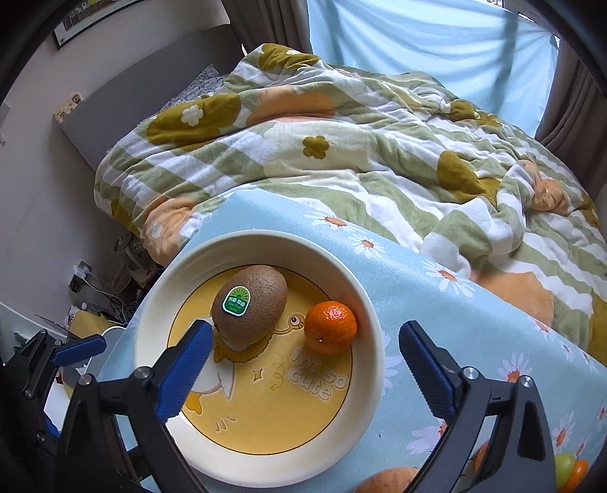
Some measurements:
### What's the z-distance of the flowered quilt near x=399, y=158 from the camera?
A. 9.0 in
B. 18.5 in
B. 18.5 in

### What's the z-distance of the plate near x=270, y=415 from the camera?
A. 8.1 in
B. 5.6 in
B. 5.6 in

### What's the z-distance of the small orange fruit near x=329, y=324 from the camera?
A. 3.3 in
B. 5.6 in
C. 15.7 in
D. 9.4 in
B. 5.6 in

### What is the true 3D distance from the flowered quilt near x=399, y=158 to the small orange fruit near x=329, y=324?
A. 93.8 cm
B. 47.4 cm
B. 47.4 cm

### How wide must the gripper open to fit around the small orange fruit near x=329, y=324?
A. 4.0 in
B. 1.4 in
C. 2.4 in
B. 1.4 in

